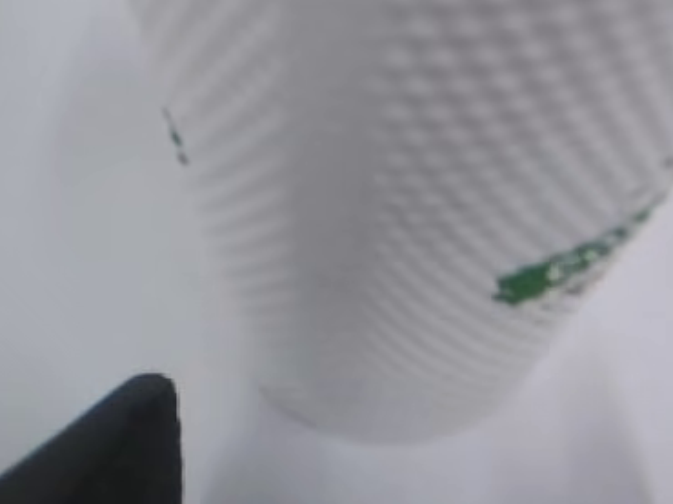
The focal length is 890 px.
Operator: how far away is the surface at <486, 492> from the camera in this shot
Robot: 13.5 centimetres
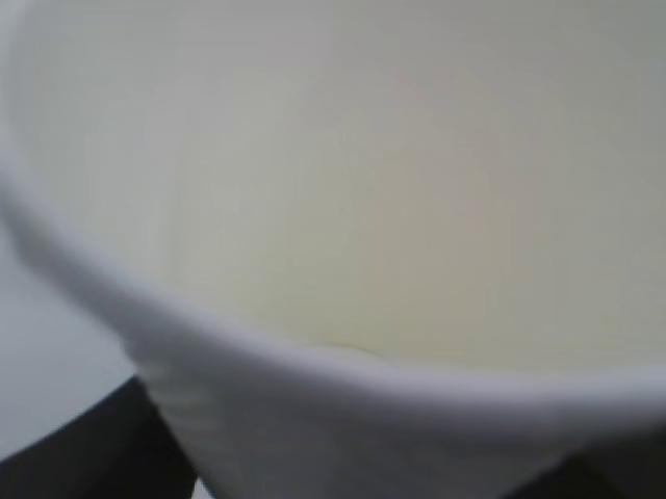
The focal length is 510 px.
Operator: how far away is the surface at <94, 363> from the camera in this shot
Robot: 27.5 centimetres
